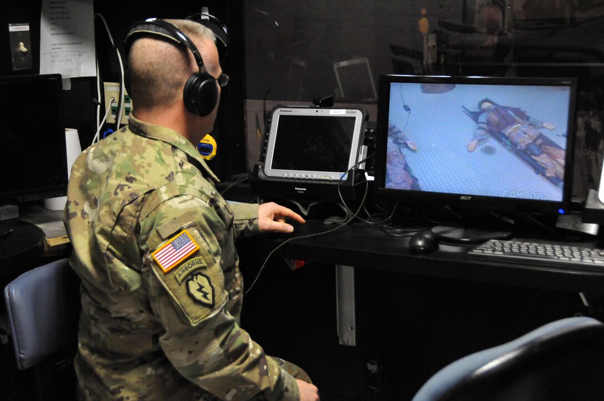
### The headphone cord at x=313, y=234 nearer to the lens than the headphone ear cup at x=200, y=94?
No.

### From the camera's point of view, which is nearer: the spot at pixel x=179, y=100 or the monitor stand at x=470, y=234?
The spot at pixel x=179, y=100.

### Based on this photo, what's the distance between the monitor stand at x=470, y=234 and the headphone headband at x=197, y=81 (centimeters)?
74.9 centimeters.

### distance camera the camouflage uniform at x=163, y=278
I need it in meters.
1.783 meters.

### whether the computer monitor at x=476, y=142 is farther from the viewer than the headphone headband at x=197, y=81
Yes.

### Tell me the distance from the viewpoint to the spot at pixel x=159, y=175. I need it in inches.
73.7 inches.

